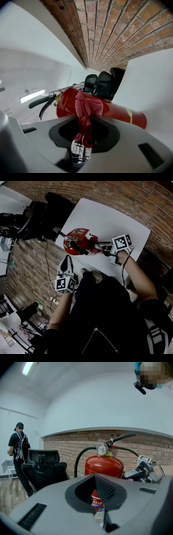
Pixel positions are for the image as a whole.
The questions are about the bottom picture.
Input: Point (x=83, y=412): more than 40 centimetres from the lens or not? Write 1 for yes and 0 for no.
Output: 1
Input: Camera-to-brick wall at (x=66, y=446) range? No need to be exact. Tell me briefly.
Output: 99 centimetres or so.
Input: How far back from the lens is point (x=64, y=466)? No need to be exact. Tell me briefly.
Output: Roughly 59 centimetres from the viewpoint.
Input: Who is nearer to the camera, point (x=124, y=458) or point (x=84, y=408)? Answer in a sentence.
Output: Point (x=124, y=458) sits closer.
